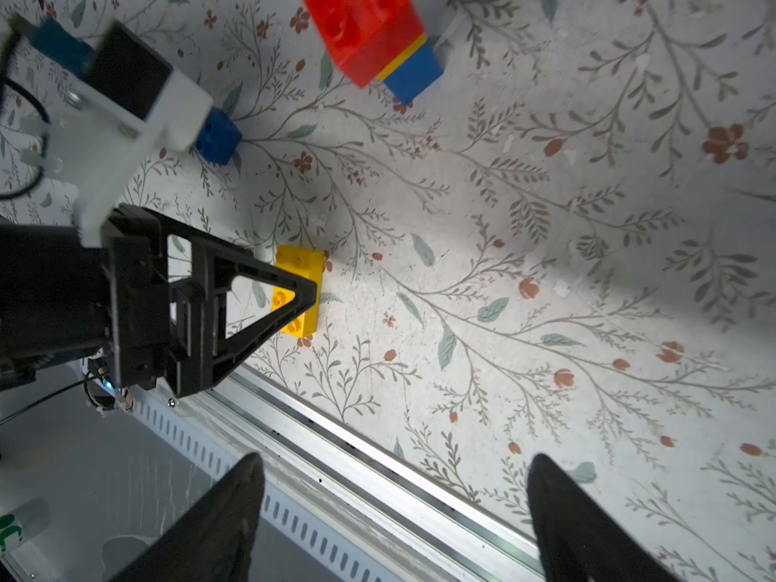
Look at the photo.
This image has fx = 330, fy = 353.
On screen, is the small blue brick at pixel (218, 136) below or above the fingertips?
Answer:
above
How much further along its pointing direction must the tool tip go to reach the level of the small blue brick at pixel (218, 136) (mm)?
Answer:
220
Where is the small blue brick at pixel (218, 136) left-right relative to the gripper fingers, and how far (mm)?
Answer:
left 147
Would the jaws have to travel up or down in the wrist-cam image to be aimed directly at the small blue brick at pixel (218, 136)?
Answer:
up
